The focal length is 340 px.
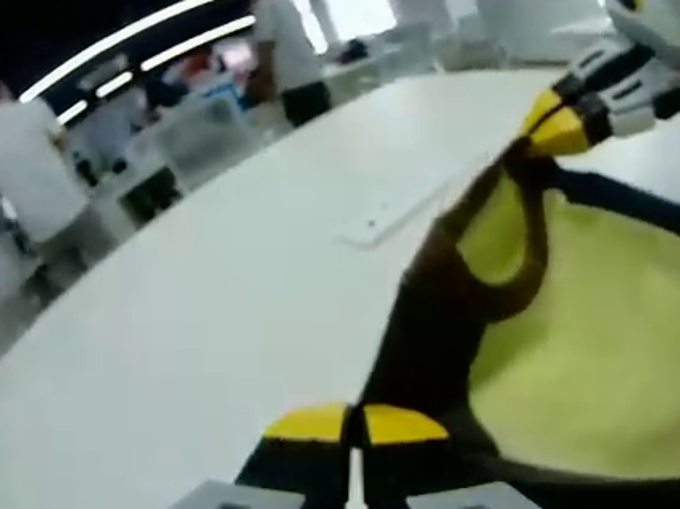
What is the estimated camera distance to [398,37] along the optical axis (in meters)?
2.291

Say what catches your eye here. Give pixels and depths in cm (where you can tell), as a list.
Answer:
- yellow garment (661, 366)
- power strip (387, 213): 35.8 cm
- white table (178, 350): 29.5 cm

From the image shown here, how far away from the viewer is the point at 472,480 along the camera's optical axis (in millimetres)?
59

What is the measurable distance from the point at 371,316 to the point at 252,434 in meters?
0.119

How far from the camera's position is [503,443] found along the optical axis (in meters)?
0.132

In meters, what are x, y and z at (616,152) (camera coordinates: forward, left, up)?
(0.298, -0.328, 0.125)

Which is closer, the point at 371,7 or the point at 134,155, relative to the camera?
the point at 134,155

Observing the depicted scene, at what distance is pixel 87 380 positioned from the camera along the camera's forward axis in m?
0.304

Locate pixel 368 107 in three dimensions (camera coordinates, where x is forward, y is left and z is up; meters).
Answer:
(0.815, -0.069, 0.374)

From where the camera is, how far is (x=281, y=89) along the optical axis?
5.738ft

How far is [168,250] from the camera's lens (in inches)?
20.14

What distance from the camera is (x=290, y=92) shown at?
5.765 ft

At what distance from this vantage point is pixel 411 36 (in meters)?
2.221

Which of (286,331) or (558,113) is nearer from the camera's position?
(558,113)

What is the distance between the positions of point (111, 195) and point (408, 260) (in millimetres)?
2036

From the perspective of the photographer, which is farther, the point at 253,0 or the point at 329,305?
the point at 253,0

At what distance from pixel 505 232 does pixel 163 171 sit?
191.2 cm

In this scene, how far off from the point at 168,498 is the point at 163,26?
214.62 inches
